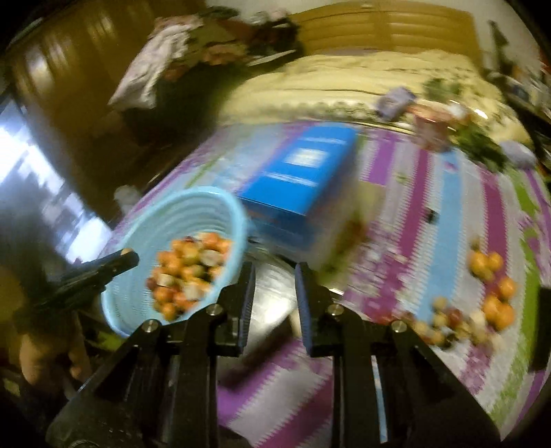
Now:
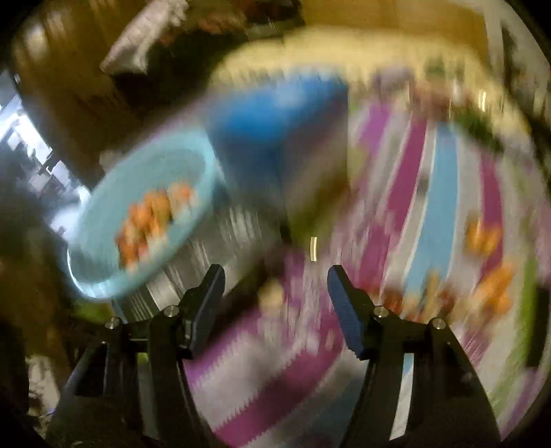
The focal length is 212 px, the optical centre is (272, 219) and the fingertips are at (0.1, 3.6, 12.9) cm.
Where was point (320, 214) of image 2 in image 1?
[339, 258]
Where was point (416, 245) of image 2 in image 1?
[426, 275]
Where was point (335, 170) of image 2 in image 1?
[349, 212]
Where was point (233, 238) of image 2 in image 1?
[266, 287]
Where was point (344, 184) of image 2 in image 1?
[358, 224]
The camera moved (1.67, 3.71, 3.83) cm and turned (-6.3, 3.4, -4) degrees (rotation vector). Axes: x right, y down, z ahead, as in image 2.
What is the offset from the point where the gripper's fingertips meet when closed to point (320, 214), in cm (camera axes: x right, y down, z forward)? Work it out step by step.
Same point in image 1: (339, 258)
Lens distortion: too large to triangulate
Depth ≈ 27.0 cm
Right of the camera ≈ 6.3 cm
Down from the camera ≈ -0.5 cm
From the fingertips = (right, down, depth) - fingertips = (6.3, -0.5, 27.0) - (0.1, 3.6, 12.9) = (6.2, -4.1, 14.1) cm
If I closed now, would that point be between the fingertips? no
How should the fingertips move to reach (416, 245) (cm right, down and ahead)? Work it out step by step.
Same point in image 1: (426, 275)
Lens distortion: too large to triangulate
Depth ≈ 24.0 cm
Right of the camera ≈ 19.7 cm
Down from the camera ≈ 3.6 cm
From the fingertips = (right, down, depth) - fingertips = (19.7, 3.6, 24.0) - (0.1, 3.6, 12.9) = (19.6, 0.0, 11.1) cm
If I closed now, would that point be between the fingertips? no
